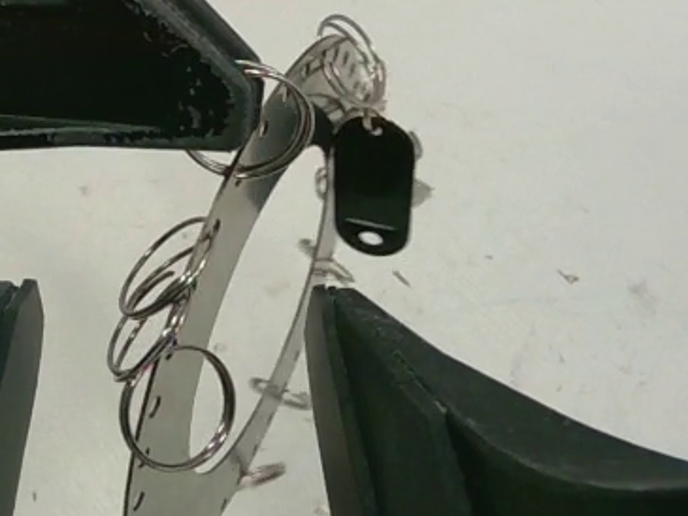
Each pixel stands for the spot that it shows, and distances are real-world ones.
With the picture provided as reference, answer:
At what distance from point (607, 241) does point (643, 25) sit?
0.22 m

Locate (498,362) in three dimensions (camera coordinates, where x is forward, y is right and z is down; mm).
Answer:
(446, 76, 53)

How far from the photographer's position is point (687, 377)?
1.493 feet

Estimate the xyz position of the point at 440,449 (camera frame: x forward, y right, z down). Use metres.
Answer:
(0.081, 0.008, 0.018)

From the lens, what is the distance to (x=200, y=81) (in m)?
0.12

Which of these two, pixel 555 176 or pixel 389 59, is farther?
pixel 389 59

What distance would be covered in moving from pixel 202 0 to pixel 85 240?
0.35 metres

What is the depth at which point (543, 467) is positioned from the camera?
69 mm

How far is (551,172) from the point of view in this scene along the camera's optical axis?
532 mm

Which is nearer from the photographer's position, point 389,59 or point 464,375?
point 464,375

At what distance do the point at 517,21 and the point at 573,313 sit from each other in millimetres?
252

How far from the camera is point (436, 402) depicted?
0.303 feet

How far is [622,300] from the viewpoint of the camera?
0.48 metres

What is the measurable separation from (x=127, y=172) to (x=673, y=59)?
15.36 inches

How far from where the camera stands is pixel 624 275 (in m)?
0.49

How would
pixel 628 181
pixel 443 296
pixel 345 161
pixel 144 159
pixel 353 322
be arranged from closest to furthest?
pixel 353 322, pixel 345 161, pixel 443 296, pixel 144 159, pixel 628 181

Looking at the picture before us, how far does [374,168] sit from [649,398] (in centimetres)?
33.6

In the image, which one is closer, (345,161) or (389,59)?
(345,161)

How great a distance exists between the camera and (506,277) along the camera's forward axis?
0.48m

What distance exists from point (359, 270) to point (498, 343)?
3.23 inches

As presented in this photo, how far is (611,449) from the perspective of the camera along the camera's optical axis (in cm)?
8.2

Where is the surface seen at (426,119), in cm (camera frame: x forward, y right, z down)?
(54.9, 5.2, -9.1)

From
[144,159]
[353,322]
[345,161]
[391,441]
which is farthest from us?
[144,159]
